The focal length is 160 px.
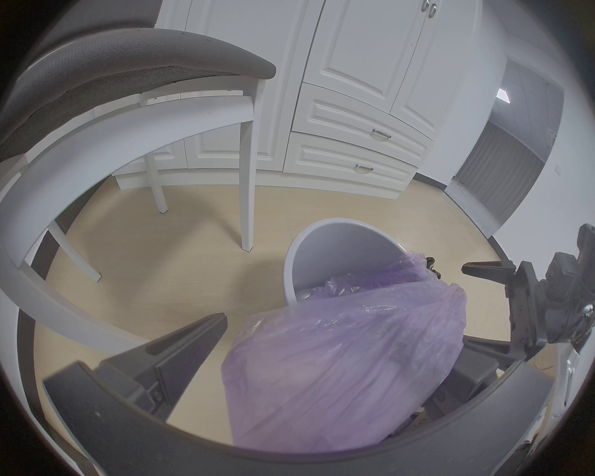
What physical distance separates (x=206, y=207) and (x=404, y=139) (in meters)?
0.949

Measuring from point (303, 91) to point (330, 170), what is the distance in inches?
14.43

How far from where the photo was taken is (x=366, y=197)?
871 millimetres

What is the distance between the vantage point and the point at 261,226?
0.550 m

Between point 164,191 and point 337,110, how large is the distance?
782 millimetres

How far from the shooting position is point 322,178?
0.746 m

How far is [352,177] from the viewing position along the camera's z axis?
2.495 feet

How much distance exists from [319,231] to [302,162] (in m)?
0.516

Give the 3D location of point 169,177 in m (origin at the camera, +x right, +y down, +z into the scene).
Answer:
(-0.552, -0.265, 0.553)

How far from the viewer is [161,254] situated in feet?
1.261

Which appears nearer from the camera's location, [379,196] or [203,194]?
[203,194]

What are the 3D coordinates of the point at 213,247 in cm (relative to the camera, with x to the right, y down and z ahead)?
(-24.9, 2.8, 44.8)

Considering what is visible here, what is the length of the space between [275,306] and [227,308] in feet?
0.386

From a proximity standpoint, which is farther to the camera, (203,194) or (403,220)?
(403,220)

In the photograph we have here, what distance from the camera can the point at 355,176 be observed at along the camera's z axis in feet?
2.488

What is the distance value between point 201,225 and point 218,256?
147 millimetres

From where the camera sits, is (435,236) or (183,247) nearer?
(183,247)

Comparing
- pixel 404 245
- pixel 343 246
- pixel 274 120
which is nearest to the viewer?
pixel 343 246

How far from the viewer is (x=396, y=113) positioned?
51.9cm

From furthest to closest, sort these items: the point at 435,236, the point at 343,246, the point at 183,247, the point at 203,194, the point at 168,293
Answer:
the point at 435,236, the point at 203,194, the point at 183,247, the point at 168,293, the point at 343,246

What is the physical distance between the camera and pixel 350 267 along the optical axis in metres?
0.319

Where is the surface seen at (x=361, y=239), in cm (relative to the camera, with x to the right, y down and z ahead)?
(11.8, 0.1, 28.2)

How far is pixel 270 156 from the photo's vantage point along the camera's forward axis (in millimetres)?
607
